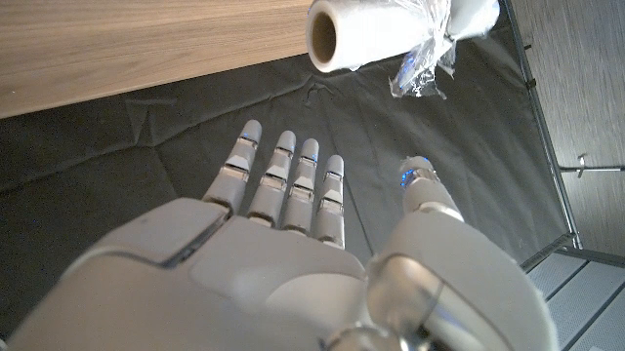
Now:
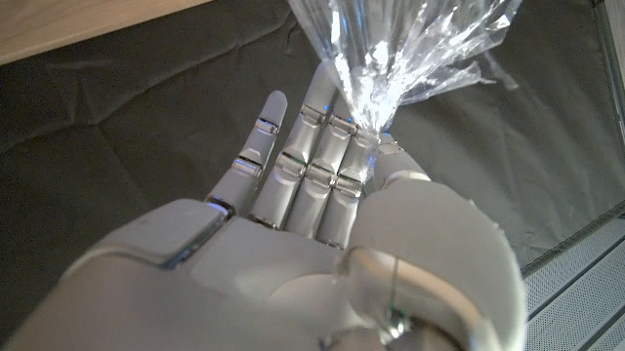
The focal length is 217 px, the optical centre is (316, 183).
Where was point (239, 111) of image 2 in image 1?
[267, 145]
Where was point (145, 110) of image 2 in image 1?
[195, 139]
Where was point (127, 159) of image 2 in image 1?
[174, 176]
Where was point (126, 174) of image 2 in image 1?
[172, 187]
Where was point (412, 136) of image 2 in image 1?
[397, 174]
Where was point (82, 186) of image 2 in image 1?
[135, 195]
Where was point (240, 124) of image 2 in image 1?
[266, 155]
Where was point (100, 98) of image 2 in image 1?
[161, 128]
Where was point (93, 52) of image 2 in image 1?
[162, 93]
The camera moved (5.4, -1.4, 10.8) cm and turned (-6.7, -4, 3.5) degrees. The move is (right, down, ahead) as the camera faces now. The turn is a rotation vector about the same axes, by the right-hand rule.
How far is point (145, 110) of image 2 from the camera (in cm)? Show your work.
In image 1: (195, 139)
Lens distortion: small
Corrected for the turn = (195, 139) rotated by (6.7, 4, -3.5) degrees = (208, 121)
Shift in x = 208 - 145 = 63 px
Pixels from centre = 208 - 316 = -108 px
Depth = (focal length * move right - pixels from centre * move ahead) / shift = (217 * 5.4 - (-108) * 10.8) / 63 = (1171.8 - (-1166.4)) / 63 = 2338.2 / 63 = 37.1 cm
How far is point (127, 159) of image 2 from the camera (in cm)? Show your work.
In image 1: (174, 176)
Lens distortion: small
Corrected for the turn = (174, 176) rotated by (6.7, 4, -3.5) degrees = (193, 159)
Shift in x = 193 - 127 = 66 px
Pixels from centre = 193 - 316 = -123 px
Depth = (focal length * move right - pixels from centre * move ahead) / shift = (217 * 5.4 - (-123) * 10.8) / 66 = (1171.8 - (-1328.4)) / 66 = 2500.2 / 66 = 37.9 cm
